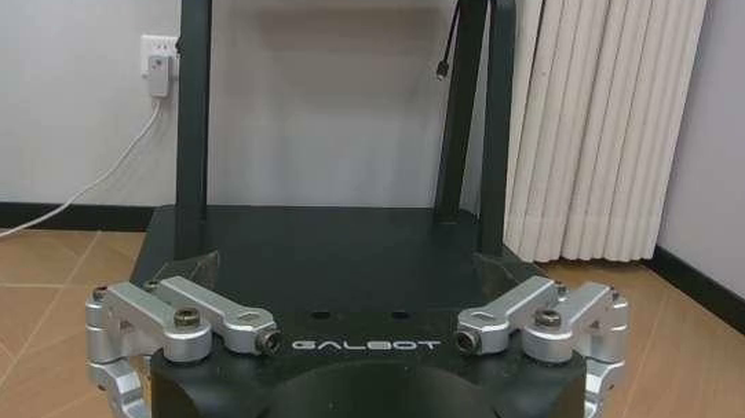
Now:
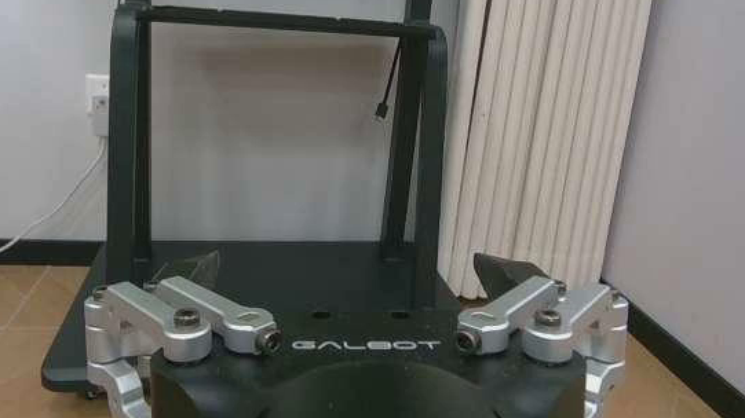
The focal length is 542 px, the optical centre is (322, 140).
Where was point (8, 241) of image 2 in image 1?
[59, 206]
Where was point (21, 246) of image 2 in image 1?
[71, 211]
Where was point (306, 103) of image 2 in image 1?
[361, 66]
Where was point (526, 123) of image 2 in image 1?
[587, 82]
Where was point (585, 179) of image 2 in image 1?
[645, 141]
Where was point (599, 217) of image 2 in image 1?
[657, 181]
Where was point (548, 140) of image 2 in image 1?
[608, 101]
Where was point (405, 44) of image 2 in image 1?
[465, 1]
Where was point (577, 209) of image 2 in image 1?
[636, 172]
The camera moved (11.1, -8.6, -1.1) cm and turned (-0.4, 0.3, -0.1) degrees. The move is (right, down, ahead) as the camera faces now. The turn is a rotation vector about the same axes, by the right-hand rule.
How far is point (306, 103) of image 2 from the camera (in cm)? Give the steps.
Same point in image 1: (361, 66)
Lens distortion: small
Without the rotation = (361, 66) rotated by (0.4, -0.3, 0.1) degrees = (358, 62)
Parallax in x = 358 − 306 = 52 px
Pixels from centre = 358 − 322 = 36 px
Depth = (focal length × move right − pixels from centre × move ahead) / parallax = (542 × 11.1 − 36 × (-1.1)) / 52 = (6016.2 − (-39.6)) / 52 = 6055.8 / 52 = 116.5 cm
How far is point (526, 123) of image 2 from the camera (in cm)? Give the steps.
Same point in image 1: (587, 82)
Lens distortion: small
Without the rotation = (587, 82) rotated by (0.4, -0.3, 0.1) degrees = (584, 79)
Parallax in x = 584 − 526 = 58 px
Pixels from centre = 584 − 322 = 262 px
Depth = (focal length × move right − pixels from centre × move ahead) / parallax = (542 × 11.1 − 262 × (-1.1)) / 58 = (6016.2 − (-288.2)) / 58 = 6304.4 / 58 = 108.7 cm
